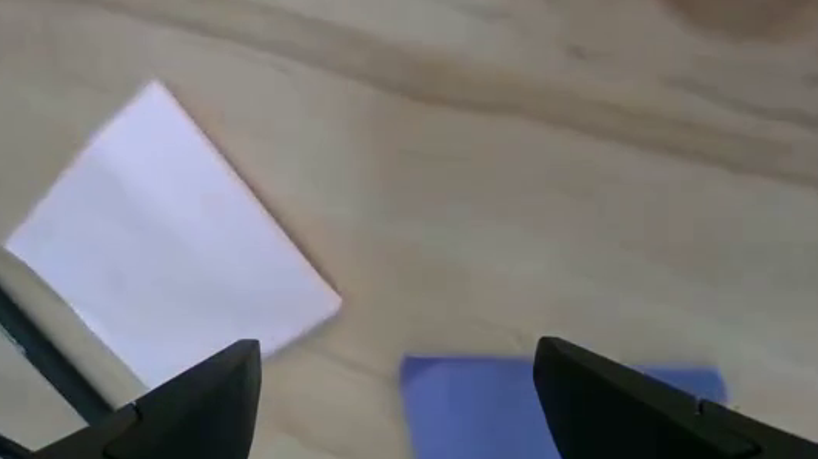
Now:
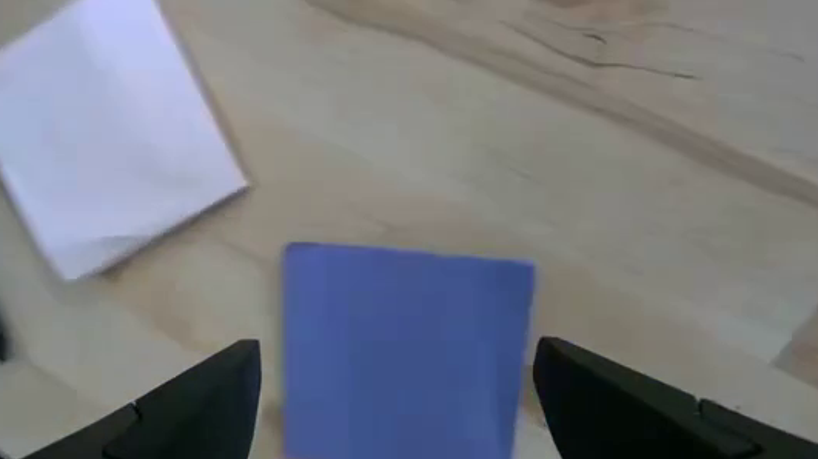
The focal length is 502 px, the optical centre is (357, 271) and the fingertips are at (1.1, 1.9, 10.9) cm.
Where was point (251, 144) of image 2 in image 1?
[335, 257]
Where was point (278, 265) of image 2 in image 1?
[396, 379]
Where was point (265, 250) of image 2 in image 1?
[378, 361]
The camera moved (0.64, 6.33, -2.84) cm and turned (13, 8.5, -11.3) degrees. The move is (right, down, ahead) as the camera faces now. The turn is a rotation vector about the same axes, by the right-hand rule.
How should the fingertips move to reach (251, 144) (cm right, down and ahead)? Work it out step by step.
In image 1: (335, 257)
Lens distortion: small
Without the rotation = (335, 257) rotated by (-13, -8.5, 11.3) degrees = (250, 361)
Disparity in y = 361 - 144 = 217 px
Pixels from centre = 361 - 271 = 90 px
Depth = (focal length * move down - pixels from centre * move ahead) / disparity = (502 * 6.33 - 90 * (-2.84)) / 217 = (3177.66 - (-255.6)) / 217 = 3433.26 / 217 = 15.8 cm
Right of the camera = (x - centre x) * depth / focal length = (251 - 357) * 15.8 / 502 = -3.3 cm
Down from the camera = (y - centre y) * depth / focal length = (144 - 271) * 15.8 / 502 = -4.0 cm
Offset = (right, down, depth) - fingertips = (-3.3, -4.0, 15.8) - (1.1, 1.9, 10.9) = (-4.4, -5.9, 4.9) cm
Between the fingers? no
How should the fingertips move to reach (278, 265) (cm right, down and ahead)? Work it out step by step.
In image 1: (396, 379)
Lens distortion: small
Without the rotation = (396, 379) rotated by (-13, -8.5, 11.3) degrees = (286, 505)
Disparity in y = 505 - 265 = 240 px
Pixels from centre = 505 - 271 = 234 px
Depth = (focal length * move down - pixels from centre * move ahead) / disparity = (502 * 6.33 - 234 * (-2.84)) / 240 = (3177.66 - (-664.56)) / 240 = 3842.22 / 240 = 16.0 cm
Right of the camera = (x - centre x) * depth / focal length = (278 - 357) * 16.0 / 502 = -2.5 cm
Down from the camera = (y - centre y) * depth / focal length = (265 - 271) * 16.0 / 502 = -0.2 cm
Offset = (right, down, depth) - fingertips = (-2.5, -0.2, 16.0) - (1.1, 1.9, 10.9) = (-3.6, -2.1, 5.1) cm
Between the fingers? no
